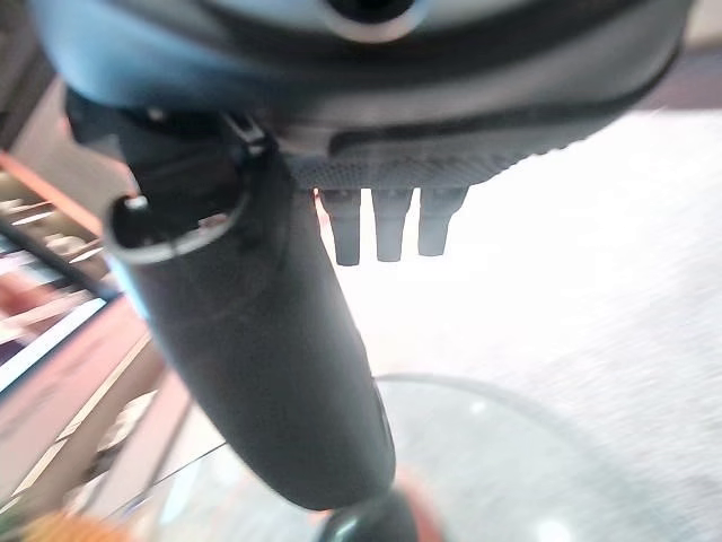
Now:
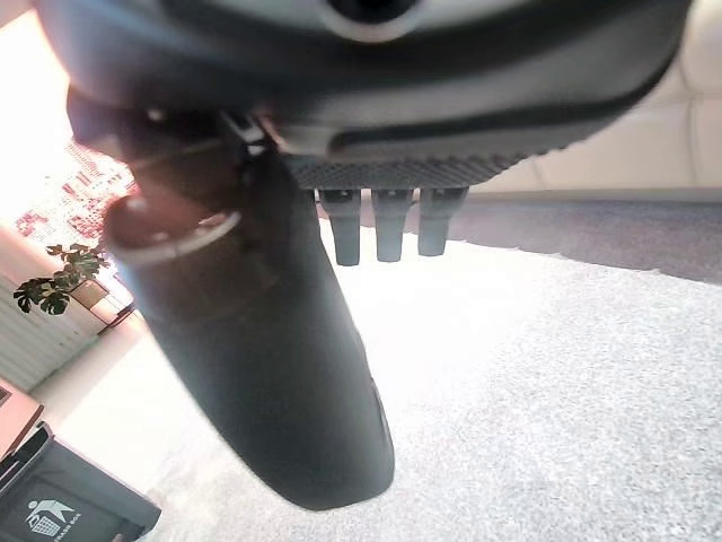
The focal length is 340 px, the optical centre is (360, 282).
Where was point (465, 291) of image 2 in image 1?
[655, 164]
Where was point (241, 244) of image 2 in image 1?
on the gripper
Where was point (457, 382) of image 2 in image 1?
[648, 262]
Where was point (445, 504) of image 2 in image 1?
[635, 372]
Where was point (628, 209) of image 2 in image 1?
out of view
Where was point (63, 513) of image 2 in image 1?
hidden
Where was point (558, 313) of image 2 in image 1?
out of view
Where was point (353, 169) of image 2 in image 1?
on the gripper
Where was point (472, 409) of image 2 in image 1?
[669, 286]
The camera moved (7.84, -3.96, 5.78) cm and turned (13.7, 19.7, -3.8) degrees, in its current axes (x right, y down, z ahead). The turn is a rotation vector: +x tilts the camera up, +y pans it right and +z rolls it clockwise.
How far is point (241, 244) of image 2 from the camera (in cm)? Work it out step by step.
Match in image 1: it moves with the camera, so can't triangulate
Depth ~ 5.7 cm
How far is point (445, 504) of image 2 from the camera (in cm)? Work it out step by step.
Match in image 1: (635, 372)
Lens distortion: small
Without the rotation = (635, 372) rotated by (-13.7, -19.7, 3.8) degrees = (486, 454)
Disparity in y = 454 - 504 = -50 px
Pixels from centre = 454 - 282 = 172 px
Depth = (focal length * move down - pixels from centre * move ahead) / disparity = (340 * (-3.96) - 172 * 5.78) / (-50) = (-1346.4 - 994.16) / (-50) = -2340.56 / (-50) = 46.8 cm
